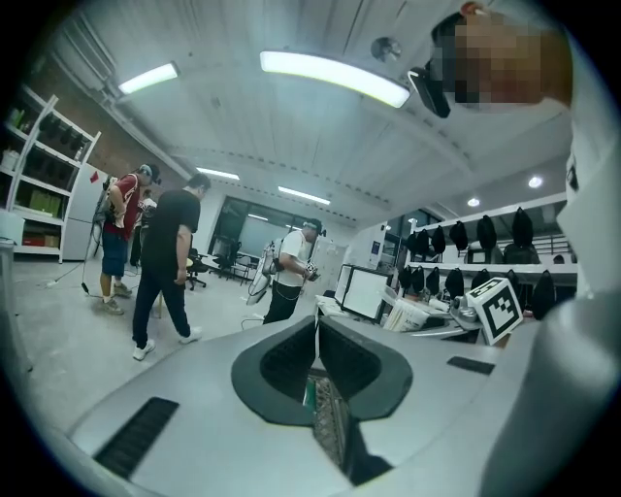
Query: Looking at this photo, what's the depth of the spot at pixel (427, 215)? Answer in feet. Format: JSON
Result: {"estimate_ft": 19.5}
Query: What's the distance between the spot at pixel (303, 172) and the spot at pixel (242, 325)? Answer in feet. Format: JSON
Result: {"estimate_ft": 9.6}
Query: How far away does the spot at pixel (197, 305) sit from the point where this was shot? Answer in feet. Format: JSON
Result: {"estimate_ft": 5.9}
Query: The spot at pixel (212, 276): how much farther than the spot at pixel (216, 151)? Answer in feet. Format: JSON
Result: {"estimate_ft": 3.1}
Query: I want the one farther from the camera, the spot at pixel (200, 246) or the spot at pixel (303, 172). Format: JSON
Result: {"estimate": "spot at pixel (200, 246)"}
Query: How far does the camera sit from the spot at pixel (242, 325)? Answer in feet. Format: JSON
Result: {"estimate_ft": 5.9}
Query: Straight-line distance, the spot at pixel (212, 276) to the spot at pixel (197, 305)? Answer in feet. Format: JSON
Result: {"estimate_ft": 6.3}
